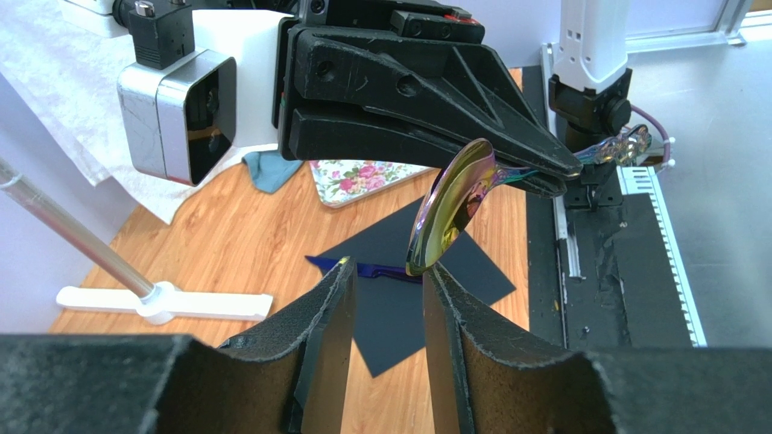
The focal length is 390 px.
Question: At a constant speed, which of the blue knife seen at (368, 270) or the utensil seen at (473, 173) would the camera reach later if heading straight for it?
Answer: The blue knife.

Question: Suppose the blue knife seen at (368, 270) and the utensil seen at (473, 173) were aligned directly in front of the lens, one behind the other. Which would hide the other, the blue knife seen at (368, 270) or the utensil seen at (473, 173)?
Answer: The utensil.

